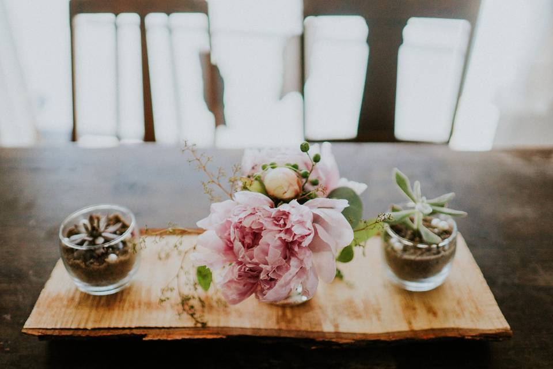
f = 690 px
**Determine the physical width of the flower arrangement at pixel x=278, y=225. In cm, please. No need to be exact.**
16 cm.

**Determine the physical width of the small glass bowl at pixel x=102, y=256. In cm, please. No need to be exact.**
7 cm.

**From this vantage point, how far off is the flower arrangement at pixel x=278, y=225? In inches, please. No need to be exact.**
22 in.

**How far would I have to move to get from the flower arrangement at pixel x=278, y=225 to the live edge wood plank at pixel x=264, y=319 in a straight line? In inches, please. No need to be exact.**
6 in.

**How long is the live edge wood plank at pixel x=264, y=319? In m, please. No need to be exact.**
0.44 m.

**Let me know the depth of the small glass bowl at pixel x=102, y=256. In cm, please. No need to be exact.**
65 cm.

